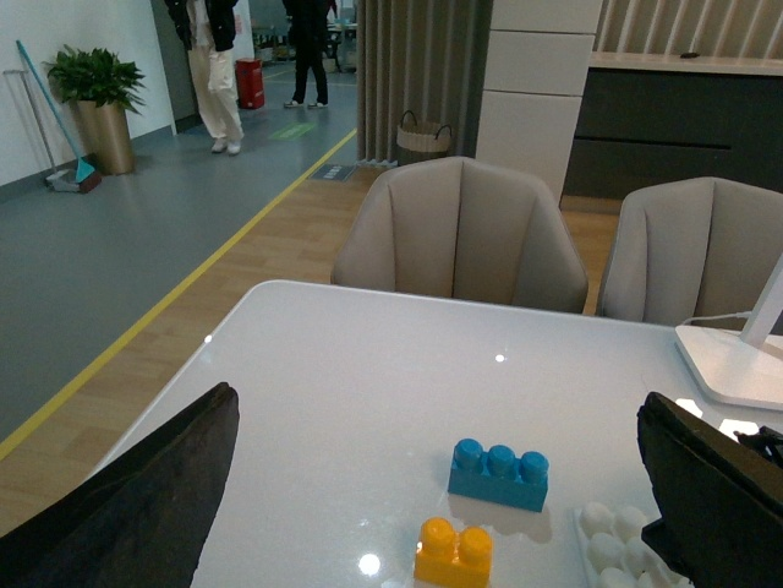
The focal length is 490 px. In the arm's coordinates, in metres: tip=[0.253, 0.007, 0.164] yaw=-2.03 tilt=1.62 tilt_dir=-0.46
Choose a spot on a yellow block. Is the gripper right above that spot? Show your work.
Yellow block: at (453, 553)
Where the gripper would land: below the picture
Offset right in the picture ≈ 0.050 m
Offset up in the picture ≈ 0.174 m
Picture right, in the arm's axes = (cos(yaw), sin(yaw)) = (cos(-2.03), sin(-2.03)) = (-0.443, -0.896)
Picture up, in the arm's axes = (-sin(yaw), cos(yaw)) = (0.896, -0.443)
Move = offset right × picture right + offset up × picture up = 0.050 × (-0.443, -0.896) + 0.174 × (0.896, -0.443) = (0.134, -0.122) m
Goal = tip + move = (0.253, 0.007) + (0.134, -0.122) = (0.387, -0.115) m
Length of the move = √(0.134² + (-0.122)²) = 0.181 m
Lined up (within 0.02 m)? 0.181 ≥ 0.02, so no
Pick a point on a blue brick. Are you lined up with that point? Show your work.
Blue brick: at (498, 473)
Where the gripper would land: below the picture
Offset right in the picture ≈ 0.103 m
Offset up in the picture ≈ 0.257 m
Picture right, in the arm's axes = (cos(yaw), sin(yaw)) = (cos(-2.03), sin(-2.03)) = (-0.443, -0.896)
Picture up, in the arm's axes = (-sin(yaw), cos(yaw)) = (0.896, -0.443)
Move = offset right × picture right + offset up × picture up = 0.103 × (-0.443, -0.896) + 0.257 × (0.896, -0.443) = (0.185, -0.206) m
Goal = tip + move = (0.253, 0.007) + (0.185, -0.206) = (0.438, -0.199) m
Length of the move = √(0.185² + (-0.206)²) = 0.277 m
Lined up (within 0.02 m)? 0.277 ≥ 0.02, so no
